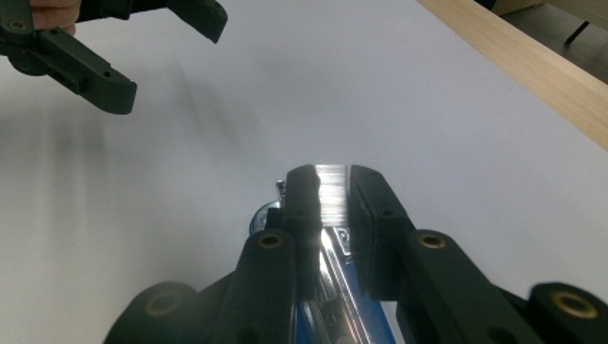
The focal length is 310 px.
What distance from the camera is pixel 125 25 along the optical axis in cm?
36.8

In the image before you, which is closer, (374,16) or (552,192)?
(552,192)

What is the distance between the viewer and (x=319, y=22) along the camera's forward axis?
35.2 cm

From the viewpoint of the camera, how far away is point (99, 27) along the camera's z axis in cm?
36.5

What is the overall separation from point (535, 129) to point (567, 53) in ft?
5.832

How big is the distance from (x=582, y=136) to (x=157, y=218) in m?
0.313

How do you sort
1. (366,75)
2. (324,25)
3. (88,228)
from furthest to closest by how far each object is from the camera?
1. (324,25)
2. (366,75)
3. (88,228)

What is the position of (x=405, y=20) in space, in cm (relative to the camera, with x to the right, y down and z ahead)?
(11.3, -16.8, 34.6)

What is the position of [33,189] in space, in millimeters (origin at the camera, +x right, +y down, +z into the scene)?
(-196, 13, 225)

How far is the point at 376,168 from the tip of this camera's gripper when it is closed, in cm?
11.9

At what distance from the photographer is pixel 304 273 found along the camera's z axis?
7.6 centimetres

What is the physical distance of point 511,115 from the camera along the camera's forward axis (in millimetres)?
249

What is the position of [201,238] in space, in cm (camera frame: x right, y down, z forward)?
(-6.4, 4.2, 19.6)

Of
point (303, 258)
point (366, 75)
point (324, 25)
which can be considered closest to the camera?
point (303, 258)

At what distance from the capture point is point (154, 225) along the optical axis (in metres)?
0.203

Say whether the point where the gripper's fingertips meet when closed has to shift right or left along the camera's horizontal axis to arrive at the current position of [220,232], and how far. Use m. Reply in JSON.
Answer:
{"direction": "left", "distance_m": 0.062}

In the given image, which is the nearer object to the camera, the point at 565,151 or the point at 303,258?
the point at 303,258

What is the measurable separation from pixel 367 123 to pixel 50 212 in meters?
0.238

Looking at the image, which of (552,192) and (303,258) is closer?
(303,258)

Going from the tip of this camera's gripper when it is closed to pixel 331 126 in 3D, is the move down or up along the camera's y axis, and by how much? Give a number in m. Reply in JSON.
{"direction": "up", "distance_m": 0.042}

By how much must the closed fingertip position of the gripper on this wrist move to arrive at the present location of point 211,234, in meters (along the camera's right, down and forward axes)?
(-0.067, 0.033, 0.085)

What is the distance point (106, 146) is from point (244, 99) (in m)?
0.117

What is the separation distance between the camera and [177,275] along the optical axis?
18.2cm

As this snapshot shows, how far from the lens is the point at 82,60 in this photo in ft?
0.444

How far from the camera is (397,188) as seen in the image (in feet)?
0.697

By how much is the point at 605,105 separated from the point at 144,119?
1.349 ft
